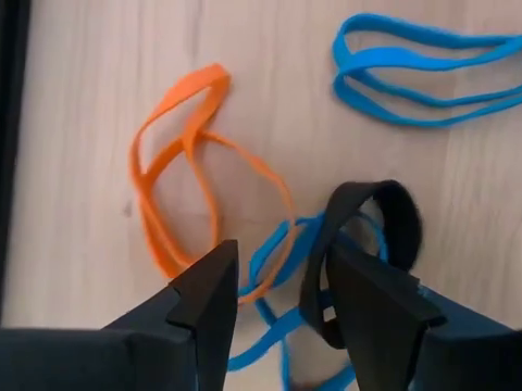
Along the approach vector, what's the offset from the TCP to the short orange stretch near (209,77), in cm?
3.0 cm.
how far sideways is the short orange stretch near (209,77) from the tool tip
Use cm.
Left: 2.5 cm.
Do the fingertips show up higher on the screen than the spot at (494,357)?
Yes.
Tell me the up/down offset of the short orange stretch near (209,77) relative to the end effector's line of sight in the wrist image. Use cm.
Up: 5.3 cm.
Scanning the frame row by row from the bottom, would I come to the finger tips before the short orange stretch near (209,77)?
Yes.
